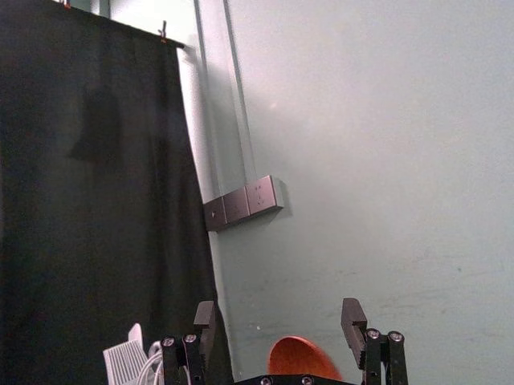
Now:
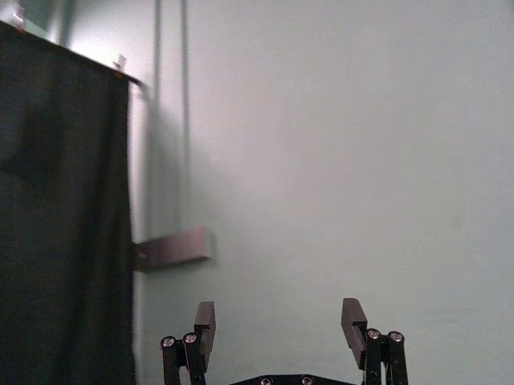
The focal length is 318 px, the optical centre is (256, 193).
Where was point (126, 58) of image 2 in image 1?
[169, 23]
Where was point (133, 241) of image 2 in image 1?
[203, 202]
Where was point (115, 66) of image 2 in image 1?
[159, 32]
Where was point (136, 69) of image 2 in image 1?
[178, 34]
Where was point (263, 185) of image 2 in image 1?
[331, 123]
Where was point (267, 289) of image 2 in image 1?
[349, 231]
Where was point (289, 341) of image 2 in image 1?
[382, 281]
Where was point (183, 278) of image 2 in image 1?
[257, 232]
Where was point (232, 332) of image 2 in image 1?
[317, 279]
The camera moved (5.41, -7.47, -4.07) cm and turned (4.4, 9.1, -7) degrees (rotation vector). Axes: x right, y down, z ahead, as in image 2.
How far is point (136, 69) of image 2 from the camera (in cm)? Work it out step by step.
Match in image 1: (178, 34)
Lens distortion: small
Corrected for the turn = (178, 34) rotated by (-4.4, -9.1, 7) degrees = (145, 45)
Disparity in y = 45 - 69 = -24 px
Pixels from centre = 45 - 193 = -148 px
Depth = (focal length * move down - pixels from centre * move ahead) / disparity = (318 * (-7.47) - (-148) * (-4.07)) / (-24) = (-2375.46 - 602.36) / (-24) = -2977.82 / (-24) = 124.1 cm
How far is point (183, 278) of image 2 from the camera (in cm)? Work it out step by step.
Match in image 1: (257, 232)
Lens distortion: small
Corrected for the turn = (257, 232) rotated by (-4.4, -9.1, 7) degrees = (199, 254)
Disparity in y = 254 - 278 = -24 px
Pixels from centre = 254 - 193 = 61 px
Depth = (focal length * move down - pixels from centre * move ahead) / disparity = (318 * (-7.47) - 61 * (-4.07)) / (-24) = (-2375.46 - (-248.27)) / (-24) = -2127.19 / (-24) = 88.6 cm
